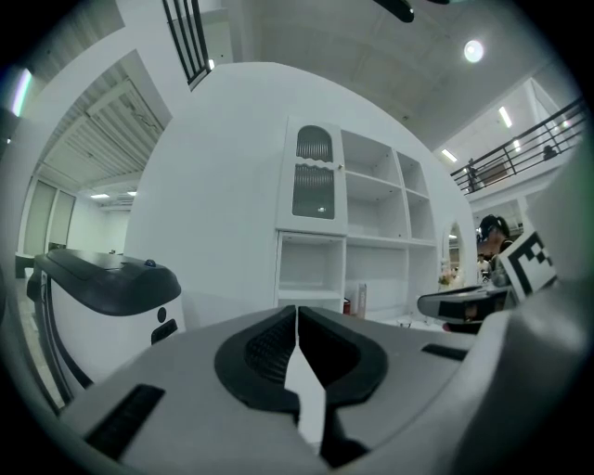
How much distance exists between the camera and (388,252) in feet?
2.892

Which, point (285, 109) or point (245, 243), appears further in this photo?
point (285, 109)

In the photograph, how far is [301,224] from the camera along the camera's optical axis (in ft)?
1.787

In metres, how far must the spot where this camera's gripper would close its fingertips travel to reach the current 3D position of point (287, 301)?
0.677

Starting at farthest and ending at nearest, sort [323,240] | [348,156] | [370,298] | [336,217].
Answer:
1. [348,156]
2. [370,298]
3. [323,240]
4. [336,217]

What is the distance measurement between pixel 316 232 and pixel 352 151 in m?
0.708

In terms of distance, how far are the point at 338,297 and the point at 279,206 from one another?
0.440 metres

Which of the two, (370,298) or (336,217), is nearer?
(336,217)

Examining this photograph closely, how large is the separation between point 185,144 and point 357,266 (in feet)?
5.151

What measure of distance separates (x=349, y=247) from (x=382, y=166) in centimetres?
62.8

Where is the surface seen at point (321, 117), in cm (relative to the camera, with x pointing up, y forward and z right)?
(105.5, 100.2, 22.7)

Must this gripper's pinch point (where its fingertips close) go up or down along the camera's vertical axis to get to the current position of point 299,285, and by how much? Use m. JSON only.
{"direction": "down", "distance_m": 0.215}

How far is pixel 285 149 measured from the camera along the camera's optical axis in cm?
59.5

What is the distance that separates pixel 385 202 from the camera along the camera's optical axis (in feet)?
2.688

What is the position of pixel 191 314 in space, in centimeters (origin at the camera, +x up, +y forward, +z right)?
(-46.6, 66.0, -62.0)

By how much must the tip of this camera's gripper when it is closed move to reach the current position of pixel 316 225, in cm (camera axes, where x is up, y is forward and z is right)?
(9.8, 44.3, 7.6)

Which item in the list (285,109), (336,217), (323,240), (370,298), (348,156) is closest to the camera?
(336,217)

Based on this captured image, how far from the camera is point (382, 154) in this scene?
0.810m

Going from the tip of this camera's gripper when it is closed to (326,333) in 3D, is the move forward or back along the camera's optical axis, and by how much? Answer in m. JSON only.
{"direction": "back", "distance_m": 0.038}

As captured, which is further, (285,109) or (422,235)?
(285,109)

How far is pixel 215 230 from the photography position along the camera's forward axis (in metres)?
0.759

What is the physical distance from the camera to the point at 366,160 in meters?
0.894

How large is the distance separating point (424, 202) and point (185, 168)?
66.83 inches

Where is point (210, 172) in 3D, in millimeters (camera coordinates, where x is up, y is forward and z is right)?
(438, 808, -574)

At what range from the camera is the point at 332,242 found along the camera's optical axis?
2.138ft

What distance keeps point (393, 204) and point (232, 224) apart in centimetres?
97.8

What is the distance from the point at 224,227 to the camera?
2.519 ft
